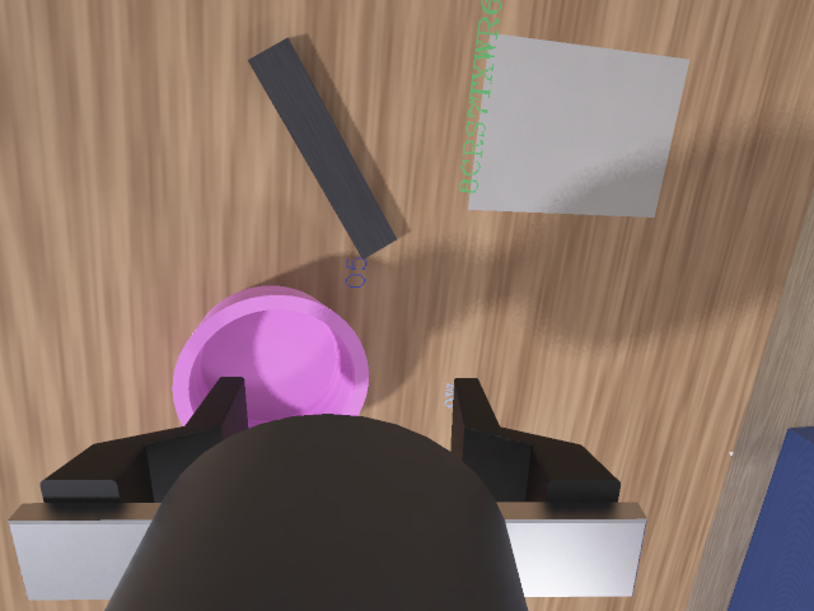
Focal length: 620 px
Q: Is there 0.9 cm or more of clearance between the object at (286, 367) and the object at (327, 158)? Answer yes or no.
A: Yes
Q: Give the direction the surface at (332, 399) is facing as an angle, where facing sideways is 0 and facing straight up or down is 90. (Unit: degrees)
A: 11
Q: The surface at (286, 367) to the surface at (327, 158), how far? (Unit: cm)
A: 7.0
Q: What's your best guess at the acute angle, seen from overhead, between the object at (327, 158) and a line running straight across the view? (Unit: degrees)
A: 63
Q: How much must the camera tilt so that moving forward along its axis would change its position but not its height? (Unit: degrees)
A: 64
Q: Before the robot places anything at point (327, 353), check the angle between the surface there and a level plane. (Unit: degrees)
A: 1
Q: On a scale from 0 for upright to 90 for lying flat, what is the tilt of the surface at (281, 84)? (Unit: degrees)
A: 90
